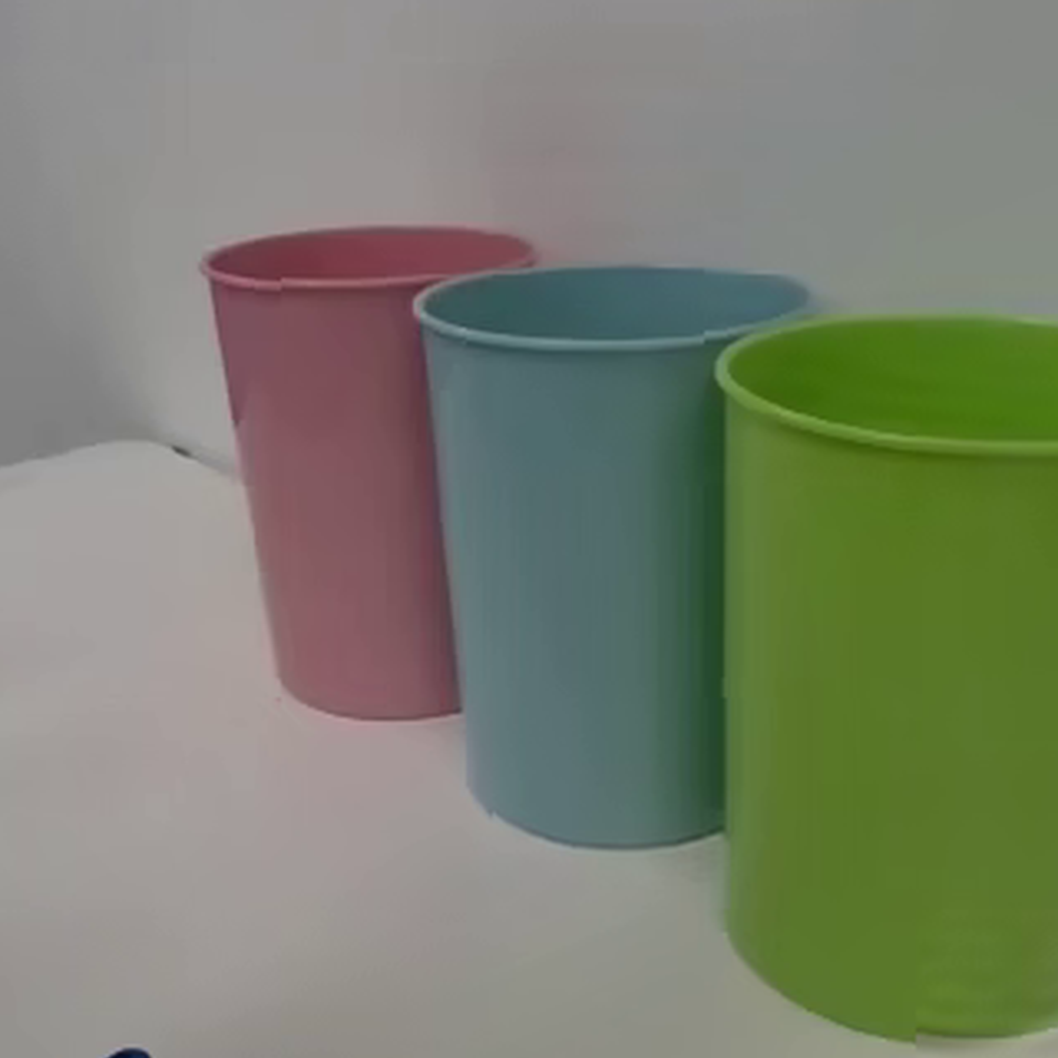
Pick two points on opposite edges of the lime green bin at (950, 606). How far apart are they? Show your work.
Actual size ≈ 26.2 cm
Opposite edges: (972, 319), (972, 1033)
Apparent size = 1033 - 319 = 714 px
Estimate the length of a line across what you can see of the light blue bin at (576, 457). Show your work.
Actual size ≈ 26.3 cm
Opposite edges: (613, 269), (613, 844)
Apparent size = 844 - 269 = 575 px
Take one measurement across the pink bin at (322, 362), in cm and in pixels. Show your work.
Actual size ≈ 26.4 cm
Opposite edges: (368, 229), (368, 715)
Apparent size = 715 - 229 = 486 px
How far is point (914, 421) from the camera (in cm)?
49.5
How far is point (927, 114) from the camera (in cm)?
50.5
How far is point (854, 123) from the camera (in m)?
0.527
